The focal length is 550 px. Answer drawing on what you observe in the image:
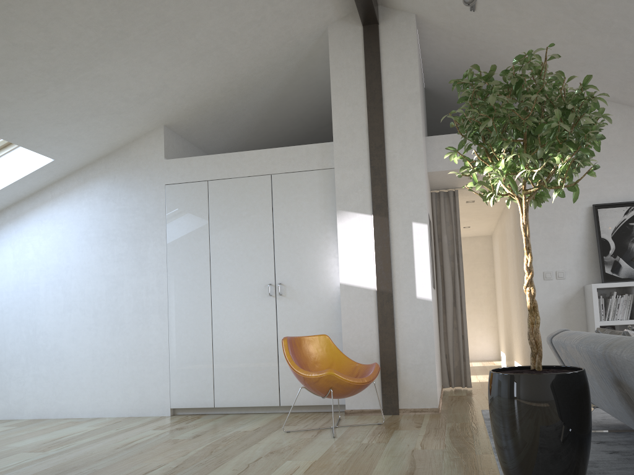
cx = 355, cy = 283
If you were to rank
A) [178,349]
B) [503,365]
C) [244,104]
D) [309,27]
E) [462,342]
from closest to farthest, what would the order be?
[309,27] < [178,349] < [244,104] < [462,342] < [503,365]

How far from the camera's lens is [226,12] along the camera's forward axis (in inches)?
170

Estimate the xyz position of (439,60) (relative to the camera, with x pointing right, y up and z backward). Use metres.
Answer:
(0.87, 2.30, -5.67)

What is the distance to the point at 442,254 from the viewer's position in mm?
6306

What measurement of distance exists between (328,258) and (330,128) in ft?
9.14

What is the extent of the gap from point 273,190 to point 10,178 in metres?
2.55

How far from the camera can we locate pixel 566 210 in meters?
5.34

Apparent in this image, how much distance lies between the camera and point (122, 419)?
5166 mm

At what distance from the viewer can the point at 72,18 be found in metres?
3.74

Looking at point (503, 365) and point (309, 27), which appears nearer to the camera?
point (309, 27)

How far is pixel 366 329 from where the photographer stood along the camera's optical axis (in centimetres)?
481

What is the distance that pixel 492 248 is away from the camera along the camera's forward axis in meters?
10.2

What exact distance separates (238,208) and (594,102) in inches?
142

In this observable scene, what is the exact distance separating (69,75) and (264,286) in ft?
7.56

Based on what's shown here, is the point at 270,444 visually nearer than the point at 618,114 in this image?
Yes

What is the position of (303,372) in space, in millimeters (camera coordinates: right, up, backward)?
(-381, -653, -4028)

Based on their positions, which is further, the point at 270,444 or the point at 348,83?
the point at 348,83

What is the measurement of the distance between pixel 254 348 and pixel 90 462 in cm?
188

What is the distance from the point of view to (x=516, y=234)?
6513 mm

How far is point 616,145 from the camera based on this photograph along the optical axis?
17.4 feet

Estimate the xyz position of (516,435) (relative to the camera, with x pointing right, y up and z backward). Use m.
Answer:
(0.68, -0.64, -2.32)

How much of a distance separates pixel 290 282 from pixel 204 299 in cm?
87

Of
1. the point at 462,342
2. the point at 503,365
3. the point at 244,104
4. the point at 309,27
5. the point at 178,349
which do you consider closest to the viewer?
the point at 309,27
